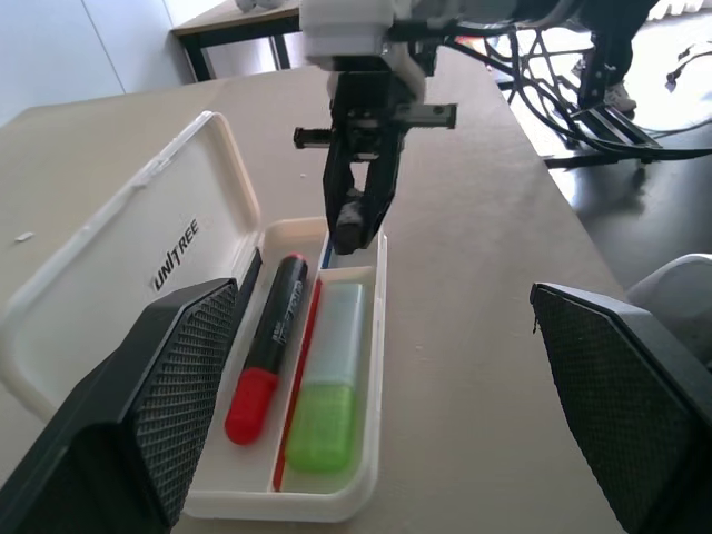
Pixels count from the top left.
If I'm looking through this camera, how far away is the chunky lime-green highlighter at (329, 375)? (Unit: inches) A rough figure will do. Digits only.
8
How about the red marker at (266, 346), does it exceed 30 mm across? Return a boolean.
false
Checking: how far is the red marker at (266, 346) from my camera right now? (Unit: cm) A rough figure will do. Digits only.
22
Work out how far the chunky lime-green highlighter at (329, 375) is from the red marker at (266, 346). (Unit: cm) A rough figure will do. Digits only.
4
